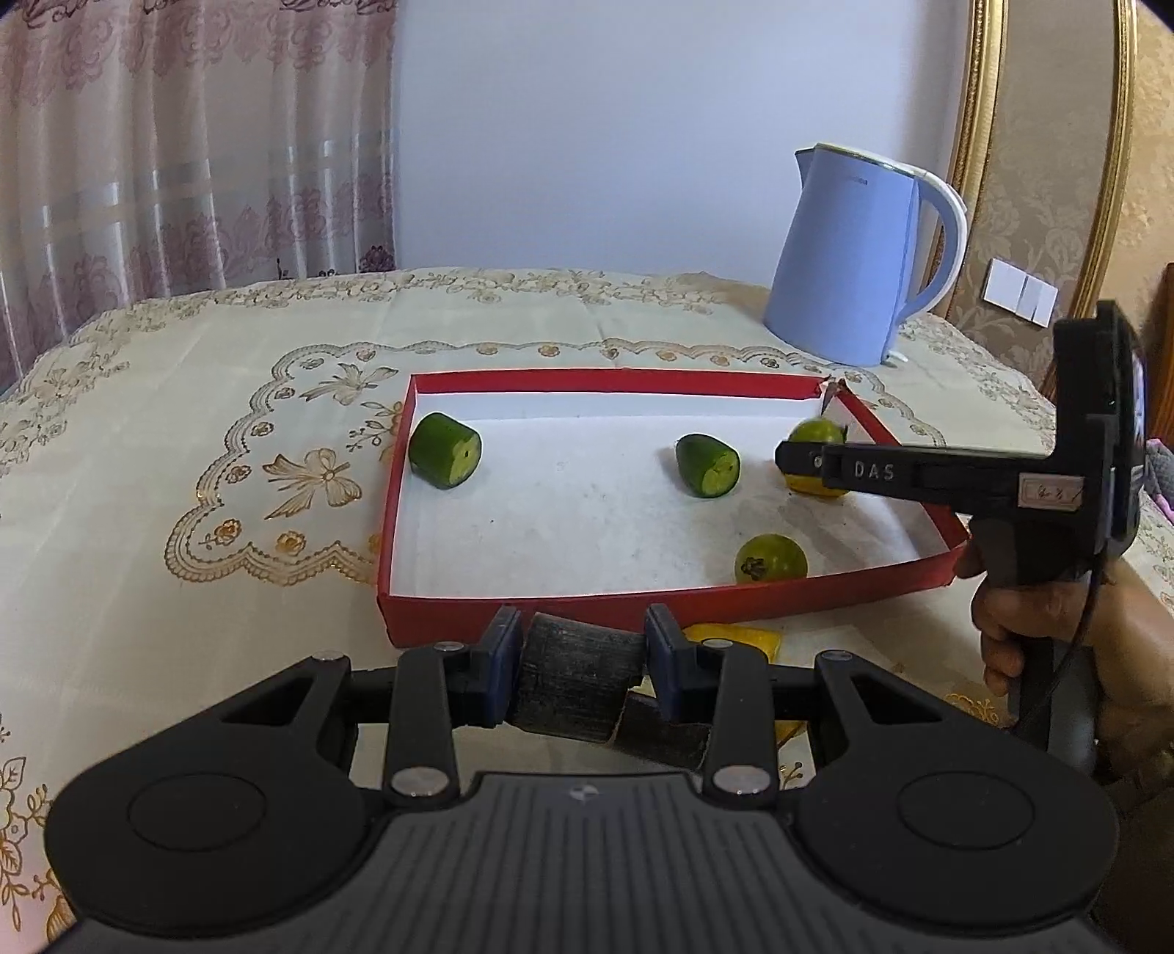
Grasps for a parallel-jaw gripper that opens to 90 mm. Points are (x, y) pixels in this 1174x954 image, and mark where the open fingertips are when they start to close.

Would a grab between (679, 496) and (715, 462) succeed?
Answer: Yes

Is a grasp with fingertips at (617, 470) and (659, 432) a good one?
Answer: No

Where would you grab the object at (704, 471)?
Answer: [[651, 448], [756, 503]]

